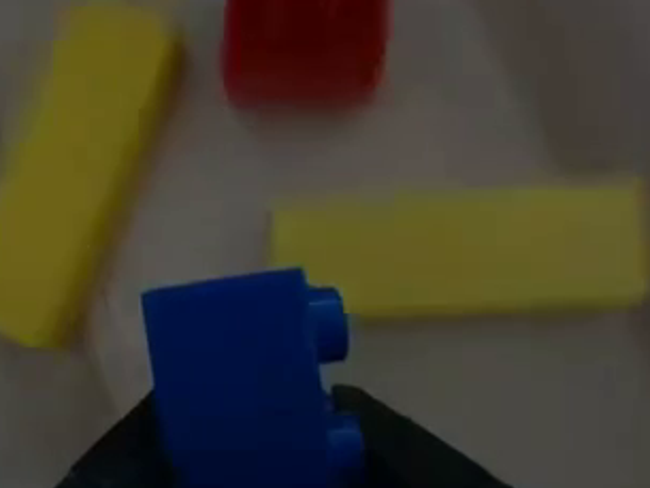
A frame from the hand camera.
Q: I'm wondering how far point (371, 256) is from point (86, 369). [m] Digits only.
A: 0.066
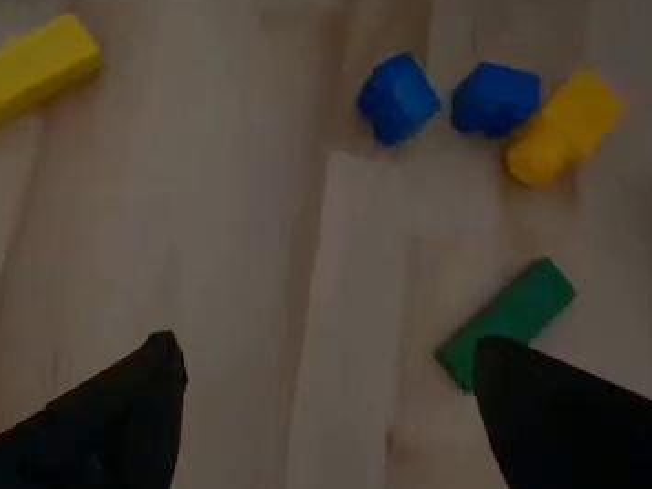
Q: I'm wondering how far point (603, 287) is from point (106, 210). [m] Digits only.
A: 0.258
